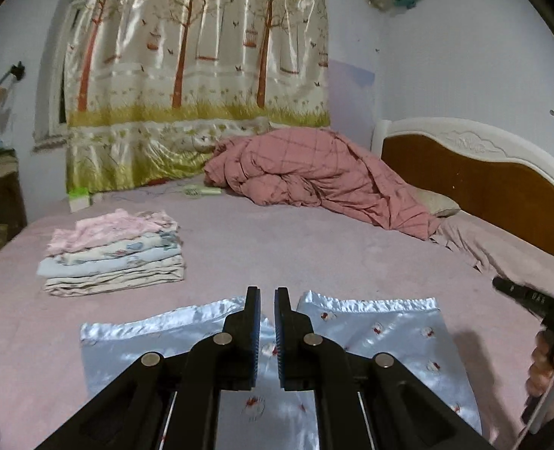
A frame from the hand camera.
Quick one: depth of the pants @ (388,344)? Roughly 12.3 in
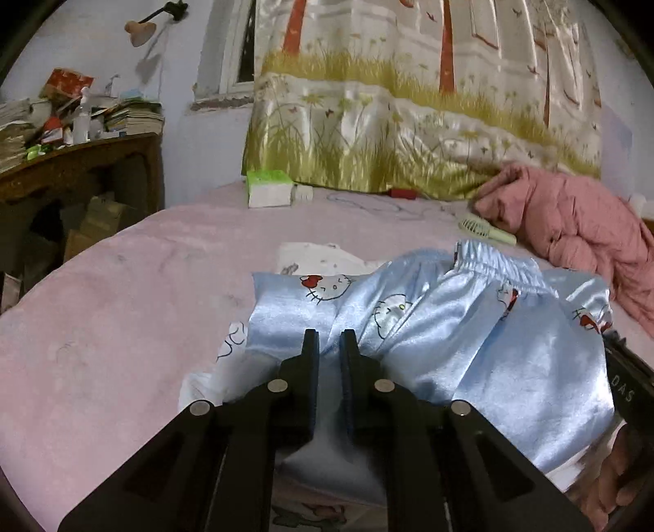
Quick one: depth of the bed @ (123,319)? Roughly 7.2 in
